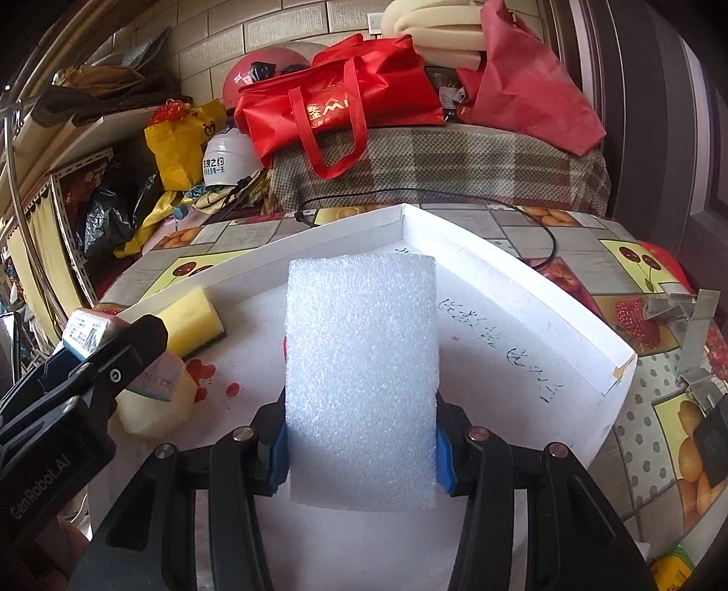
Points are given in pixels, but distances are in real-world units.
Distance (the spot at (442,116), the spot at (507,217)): 25.9 cm
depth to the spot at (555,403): 13.1 cm
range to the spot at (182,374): 13.8 cm
